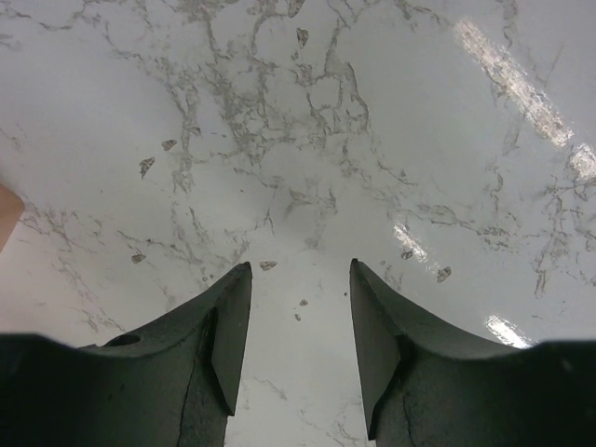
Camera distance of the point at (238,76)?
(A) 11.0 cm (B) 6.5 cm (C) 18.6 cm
C
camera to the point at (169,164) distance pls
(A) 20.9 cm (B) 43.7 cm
A
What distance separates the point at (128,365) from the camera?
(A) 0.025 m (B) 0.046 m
B
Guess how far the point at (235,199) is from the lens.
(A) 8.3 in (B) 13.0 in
A
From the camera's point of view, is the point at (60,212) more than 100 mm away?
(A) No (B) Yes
B
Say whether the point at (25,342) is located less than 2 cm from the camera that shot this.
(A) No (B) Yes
A
